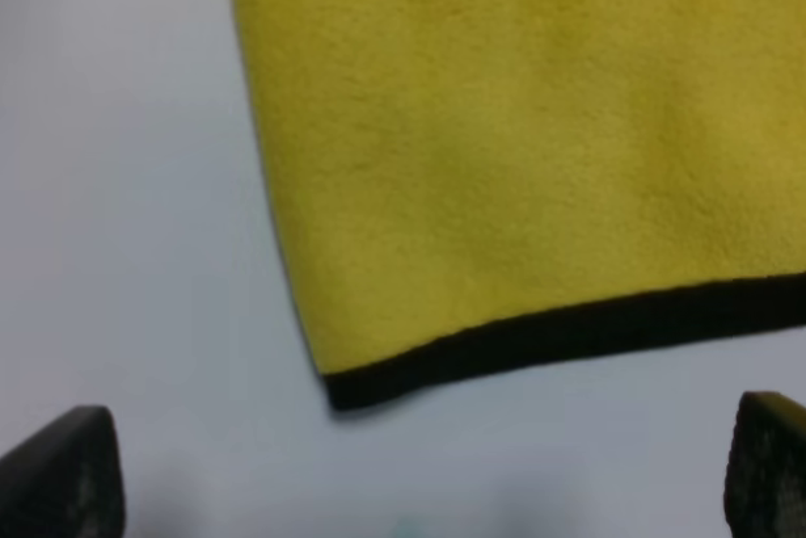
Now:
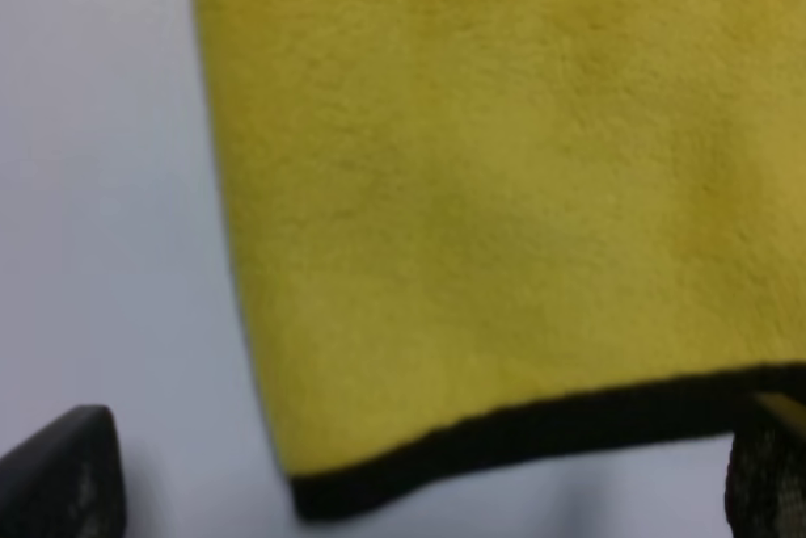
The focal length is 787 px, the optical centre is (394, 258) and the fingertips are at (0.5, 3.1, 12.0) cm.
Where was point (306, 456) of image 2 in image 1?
[337, 358]
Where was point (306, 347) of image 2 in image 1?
[334, 273]
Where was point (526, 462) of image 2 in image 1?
[518, 368]
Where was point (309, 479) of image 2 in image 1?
[340, 374]
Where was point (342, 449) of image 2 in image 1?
[366, 352]
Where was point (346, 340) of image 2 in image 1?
[366, 267]
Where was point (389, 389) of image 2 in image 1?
[402, 304]
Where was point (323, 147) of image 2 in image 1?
[342, 113]
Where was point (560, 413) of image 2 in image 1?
[546, 326]
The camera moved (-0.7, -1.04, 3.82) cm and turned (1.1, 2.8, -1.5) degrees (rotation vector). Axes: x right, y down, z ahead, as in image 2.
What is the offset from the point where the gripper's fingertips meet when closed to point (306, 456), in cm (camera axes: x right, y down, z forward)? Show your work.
Same point in image 1: (337, 358)
Lens distortion: small
Corrected for the turn = (337, 358) rotated by (-1.1, -2.8, 1.5) degrees = (295, 372)
Parallax in y = 372 - 456 = -84 px
Pixels from centre = 372 - 258 = 114 px
Depth = (focal length * move down - pixels from centre * move ahead) / parallax = (787 * (-1.04) - 114 * 3.82) / (-84) = (-818.48 - 435.48) / (-84) = -1253.96 / (-84) = 14.9 cm
Right of the camera = (x - centre x) * depth / focal length = (306 - 394) * 14.9 / 787 = -1.7 cm
Down from the camera = (y - centre y) * depth / focal length = (456 - 258) * 14.9 / 787 = 3.7 cm
From the fingertips = (right, down, depth) - fingertips = (-1.7, 3.7, 14.9) - (0.5, 3.1, 12.0) = (-2.2, 0.6, 2.9) cm
Would closing now pinch that exact spot? no
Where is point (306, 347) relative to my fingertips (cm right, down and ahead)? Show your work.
Same point in image 1: (334, 273)
Lens distortion: small
Corrected for the turn = (334, 273) rotated by (-1.1, -2.8, 1.5) degrees = (295, 286)
Parallax in y = 286 - 347 = -61 px
Pixels from centre = 286 - 258 = 28 px
Depth = (focal length * move down - pixels from centre * move ahead) / parallax = (787 * (-1.04) - 28 * 3.82) / (-61) = (-818.48 - 106.96) / (-61) = -925.44 / (-61) = 15.2 cm
Right of the camera = (x - centre x) * depth / focal length = (306 - 394) * 15.2 / 787 = -1.7 cm
Down from the camera = (y - centre y) * depth / focal length = (347 - 258) * 15.2 / 787 = 1.7 cm
From the fingertips = (right, down, depth) - fingertips = (-1.7, 1.7, 15.2) - (0.5, 3.1, 12.0) = (-2.2, -1.4, 3.2) cm
Would closing now pinch that exact spot? no
